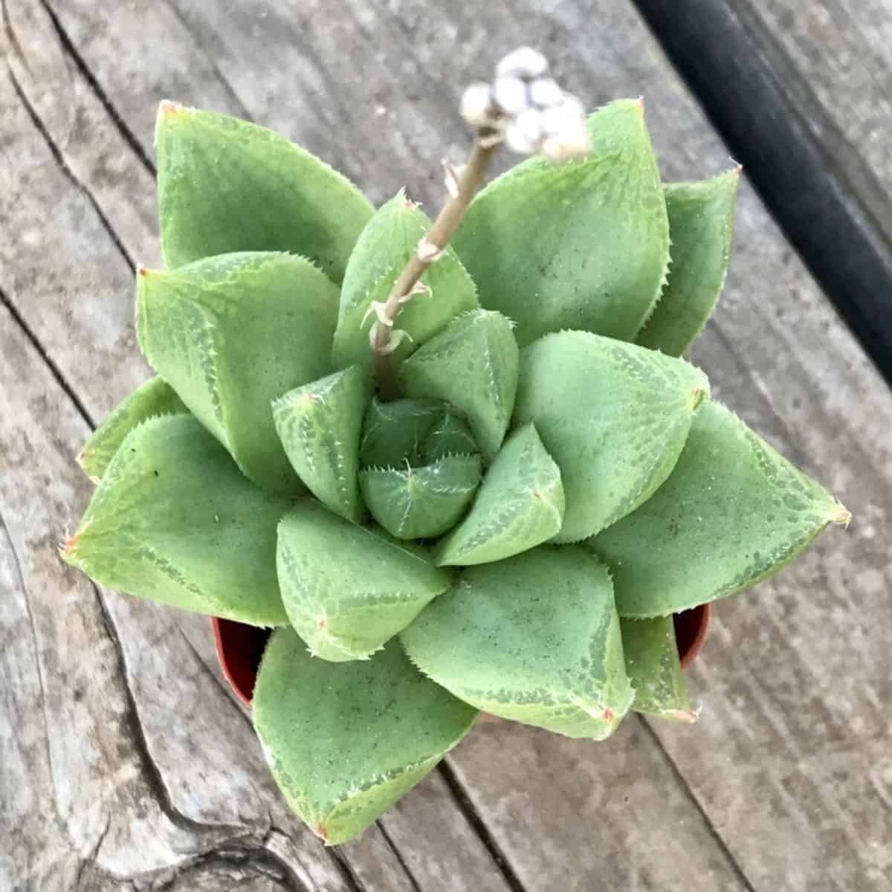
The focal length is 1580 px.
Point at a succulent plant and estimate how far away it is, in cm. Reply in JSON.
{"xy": [436, 441], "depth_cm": 18.4}
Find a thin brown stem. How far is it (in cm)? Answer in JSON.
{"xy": [427, 259], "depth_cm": 14.1}
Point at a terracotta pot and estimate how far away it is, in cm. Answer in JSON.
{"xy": [253, 643], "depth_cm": 23.5}
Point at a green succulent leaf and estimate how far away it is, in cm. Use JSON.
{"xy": [714, 521], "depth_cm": 18.5}
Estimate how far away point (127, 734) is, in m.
0.262
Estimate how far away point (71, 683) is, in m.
0.264
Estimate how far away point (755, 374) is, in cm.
26.1
